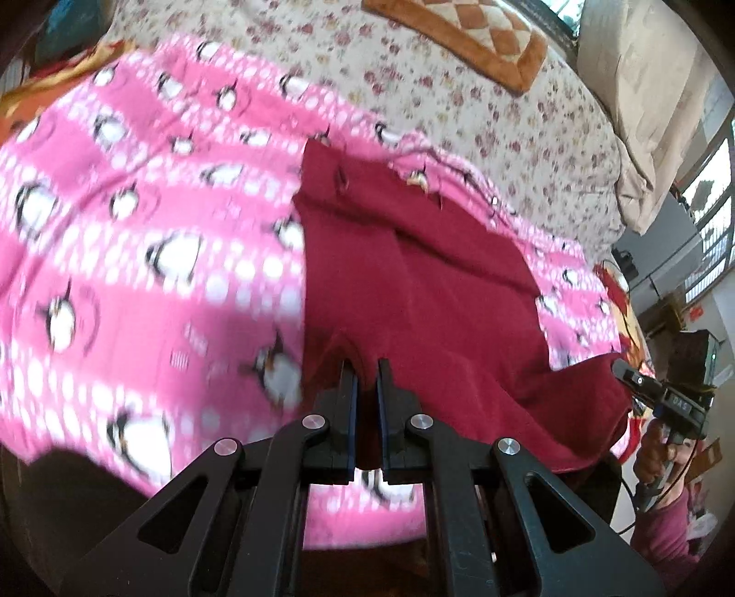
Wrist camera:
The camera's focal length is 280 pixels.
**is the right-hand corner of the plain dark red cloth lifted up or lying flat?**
it's lifted up, held by the gripper on the right.

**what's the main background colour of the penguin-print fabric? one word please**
pink

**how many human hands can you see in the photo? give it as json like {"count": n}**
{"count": 1}

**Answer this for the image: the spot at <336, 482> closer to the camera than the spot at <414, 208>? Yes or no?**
yes

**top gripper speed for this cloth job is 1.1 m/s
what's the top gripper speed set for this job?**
1.1 m/s

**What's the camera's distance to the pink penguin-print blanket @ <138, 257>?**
7.0 inches

